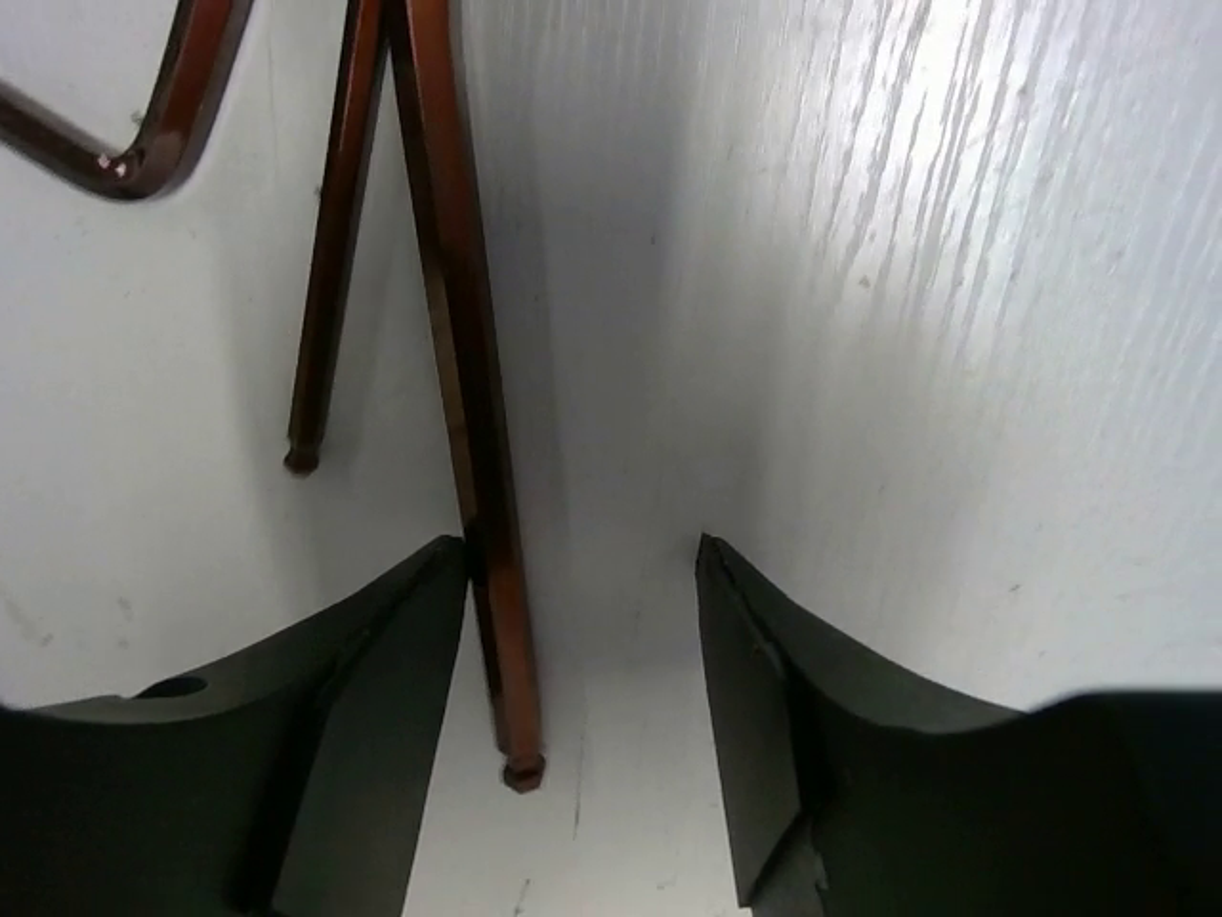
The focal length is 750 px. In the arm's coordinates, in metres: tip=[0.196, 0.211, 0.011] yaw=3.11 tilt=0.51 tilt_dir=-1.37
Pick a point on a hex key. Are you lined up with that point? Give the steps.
Hex key: pixel (205, 29)
Going straight down, the gripper lands at: (581, 548)
Offset right in the image ≈ -0.061 m
Offset up in the image ≈ 0.092 m
Image right, in the arm's axes = (cos(yaw), sin(yaw)) = (cos(3.11), sin(3.11)) = (-1.000, 0.032)
Image up, in the arm's axes = (-sin(yaw), cos(yaw)) = (-0.032, -1.000)
Move = offset right × image right + offset up × image up = -0.061 × (-1.000, 0.032) + 0.092 × (-0.032, -1.000) = (0.058, -0.094) m
Goal = tip + move = (0.196, 0.211) + (0.058, -0.094) = (0.254, 0.117) m
Length of the move = √(0.058² + (-0.094)²) = 0.110 m
Lined up (within 0.02 m)? 0.110 ≥ 0.02, so no
